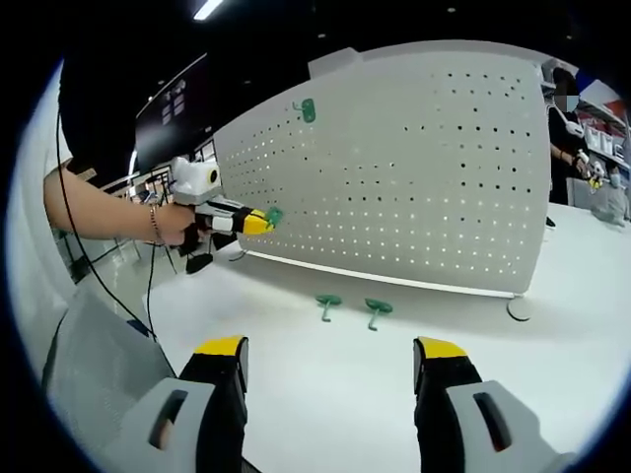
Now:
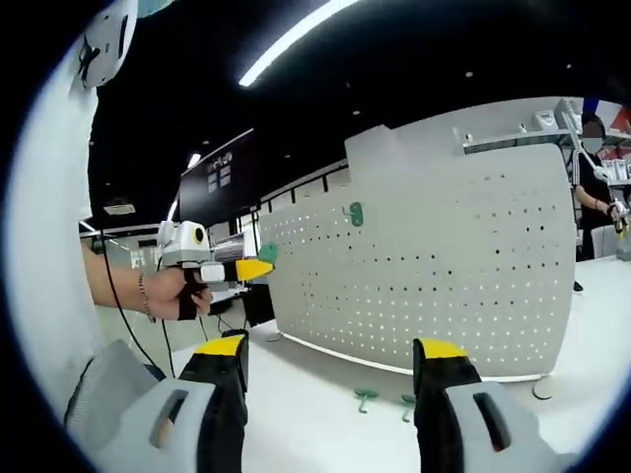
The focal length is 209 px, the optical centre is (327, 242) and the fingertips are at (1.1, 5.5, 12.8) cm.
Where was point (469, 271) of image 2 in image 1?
[432, 183]
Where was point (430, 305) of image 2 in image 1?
[391, 216]
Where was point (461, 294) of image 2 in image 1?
[424, 205]
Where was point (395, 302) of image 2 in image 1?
[355, 212]
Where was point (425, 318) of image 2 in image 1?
[386, 230]
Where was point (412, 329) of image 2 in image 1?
[374, 241]
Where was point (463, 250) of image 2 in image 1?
[425, 158]
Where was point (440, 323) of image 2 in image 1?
[402, 235]
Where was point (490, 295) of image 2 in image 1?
[456, 209]
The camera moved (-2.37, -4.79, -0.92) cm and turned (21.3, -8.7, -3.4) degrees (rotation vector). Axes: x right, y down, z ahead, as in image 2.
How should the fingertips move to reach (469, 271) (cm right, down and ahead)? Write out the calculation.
In image 1: (432, 183)
Lens distortion: too large to triangulate
Depth: about 25.2 cm
Right of the camera: about 20.7 cm
Down from the camera: about 4.3 cm
From the fingertips = (right, down, depth) - fingertips = (20.7, 4.3, 25.2) - (1.1, 5.5, 12.8) = (19.6, -1.2, 12.4) cm
Would the fingertips close on that exact spot? no
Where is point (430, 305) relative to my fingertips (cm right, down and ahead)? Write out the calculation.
In image 1: (391, 216)
Lens distortion: too large to triangulate
Depth: about 29.7 cm
Right of the camera: about 16.5 cm
Down from the camera: about 10.3 cm
From the fingertips = (right, down, depth) - fingertips = (16.5, 10.3, 29.7) - (1.1, 5.5, 12.8) = (15.4, 4.8, 16.9) cm
Would the fingertips close on that exact spot? no
